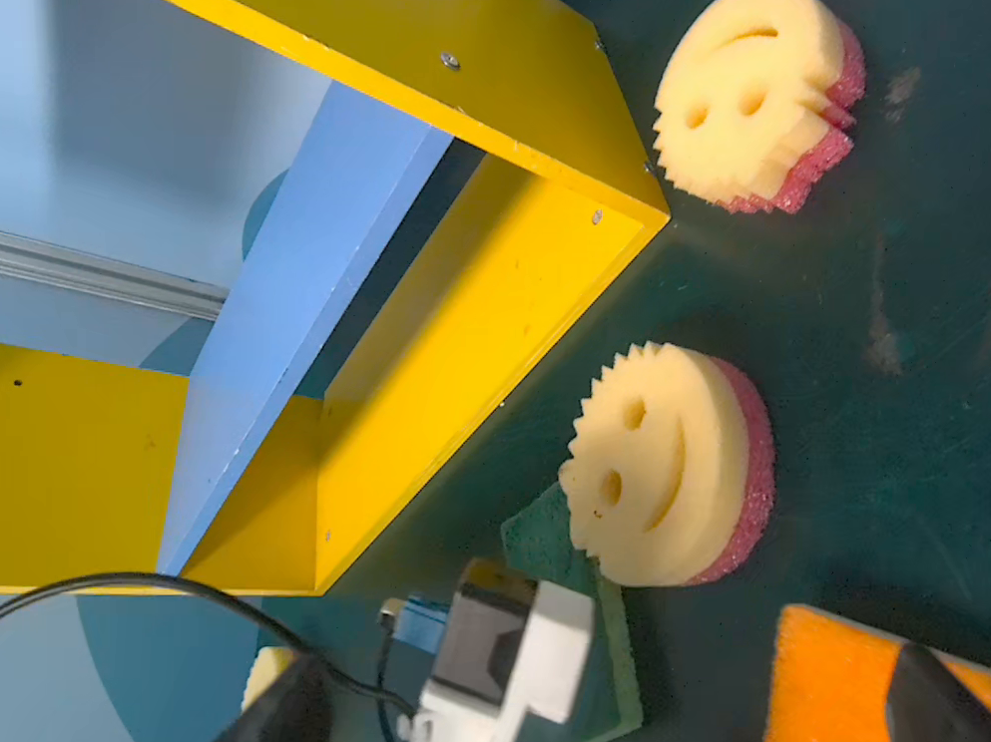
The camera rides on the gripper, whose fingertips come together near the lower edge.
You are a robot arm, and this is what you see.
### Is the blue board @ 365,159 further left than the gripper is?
yep

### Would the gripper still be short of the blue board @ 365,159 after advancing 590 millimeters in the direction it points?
nope

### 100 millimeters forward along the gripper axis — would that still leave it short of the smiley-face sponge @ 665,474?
yep

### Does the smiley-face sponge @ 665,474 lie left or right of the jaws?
right

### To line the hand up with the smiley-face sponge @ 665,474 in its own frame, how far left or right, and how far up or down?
right 32 millimeters; down 103 millimeters

